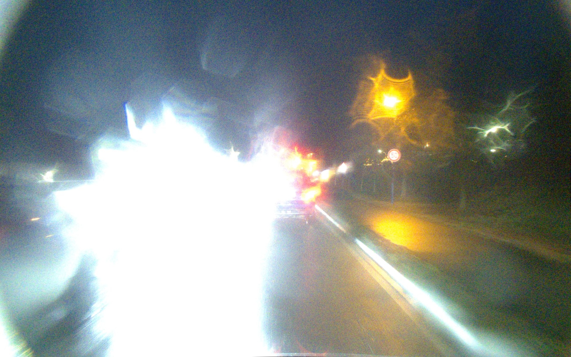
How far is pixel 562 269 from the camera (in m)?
7.67

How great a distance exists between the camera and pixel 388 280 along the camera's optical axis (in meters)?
7.26

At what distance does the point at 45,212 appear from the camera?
4.66m

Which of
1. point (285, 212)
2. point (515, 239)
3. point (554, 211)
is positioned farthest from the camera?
point (554, 211)

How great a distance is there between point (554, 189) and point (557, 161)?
3856mm

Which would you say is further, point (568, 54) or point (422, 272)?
point (568, 54)

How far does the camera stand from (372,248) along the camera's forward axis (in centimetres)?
953

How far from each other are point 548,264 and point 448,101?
49.2 ft

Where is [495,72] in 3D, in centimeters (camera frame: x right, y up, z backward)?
(872, 415, -2033)

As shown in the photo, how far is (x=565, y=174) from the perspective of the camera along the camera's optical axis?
18.9 m

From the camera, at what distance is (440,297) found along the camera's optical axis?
5740 mm

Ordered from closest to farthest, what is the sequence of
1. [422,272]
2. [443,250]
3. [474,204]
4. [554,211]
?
[422,272] → [443,250] → [554,211] → [474,204]

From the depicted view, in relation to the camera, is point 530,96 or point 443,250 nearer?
point 443,250

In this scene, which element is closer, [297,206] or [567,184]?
[297,206]

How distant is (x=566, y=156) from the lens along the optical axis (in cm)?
2117

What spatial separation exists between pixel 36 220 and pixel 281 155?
9.74 m

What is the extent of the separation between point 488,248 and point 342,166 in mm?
54658

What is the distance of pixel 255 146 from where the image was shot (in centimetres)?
1358

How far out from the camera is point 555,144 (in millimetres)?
22787

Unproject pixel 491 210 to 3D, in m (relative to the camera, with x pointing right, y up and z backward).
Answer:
(8.69, -1.42, -20.76)

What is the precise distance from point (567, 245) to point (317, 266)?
6130mm

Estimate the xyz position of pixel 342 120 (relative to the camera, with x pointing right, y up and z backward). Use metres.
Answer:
(6.92, 6.99, -63.92)

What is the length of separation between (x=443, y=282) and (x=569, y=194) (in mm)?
13162
